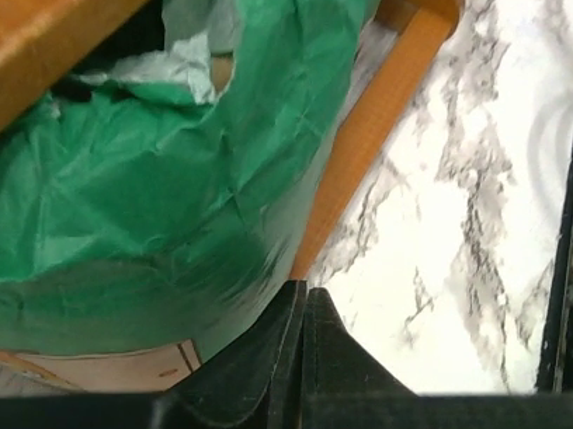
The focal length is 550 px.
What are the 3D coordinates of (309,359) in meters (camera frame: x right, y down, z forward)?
(0.004, 0.025, 0.093)

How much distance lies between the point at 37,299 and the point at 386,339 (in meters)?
0.172

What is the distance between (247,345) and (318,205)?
0.123 m

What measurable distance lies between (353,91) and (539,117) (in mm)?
112

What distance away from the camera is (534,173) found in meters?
0.281

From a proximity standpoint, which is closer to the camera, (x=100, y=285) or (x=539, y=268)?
(x=100, y=285)

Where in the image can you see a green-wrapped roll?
(157, 226)

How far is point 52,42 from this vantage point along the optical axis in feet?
0.220

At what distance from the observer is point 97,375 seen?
0.400 ft

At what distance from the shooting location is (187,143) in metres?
0.069

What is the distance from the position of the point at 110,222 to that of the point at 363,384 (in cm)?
4.2

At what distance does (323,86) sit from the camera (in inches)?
3.52

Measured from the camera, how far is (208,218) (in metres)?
0.080

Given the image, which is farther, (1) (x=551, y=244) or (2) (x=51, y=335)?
(1) (x=551, y=244)

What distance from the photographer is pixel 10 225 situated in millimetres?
70

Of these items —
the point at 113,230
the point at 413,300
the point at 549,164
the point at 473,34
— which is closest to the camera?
the point at 113,230

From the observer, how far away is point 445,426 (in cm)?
3.1

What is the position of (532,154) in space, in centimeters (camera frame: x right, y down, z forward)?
(13.2, -3.2, 28.6)
